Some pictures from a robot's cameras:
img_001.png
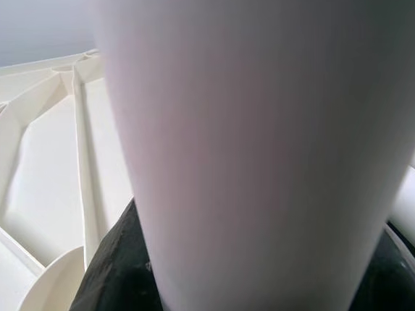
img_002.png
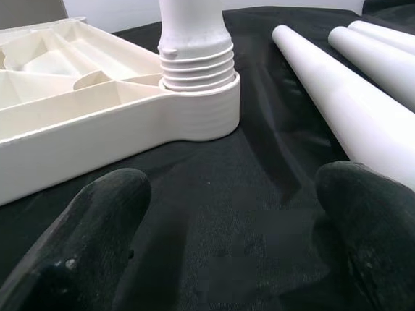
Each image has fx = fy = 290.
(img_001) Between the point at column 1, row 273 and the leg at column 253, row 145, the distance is 0.161 metres.
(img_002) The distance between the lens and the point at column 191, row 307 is 0.096 metres.
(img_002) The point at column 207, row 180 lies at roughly 0.149 metres from the camera.
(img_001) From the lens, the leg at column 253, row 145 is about 0.049 metres away.
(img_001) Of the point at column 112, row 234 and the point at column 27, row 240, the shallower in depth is the point at column 112, row 234.
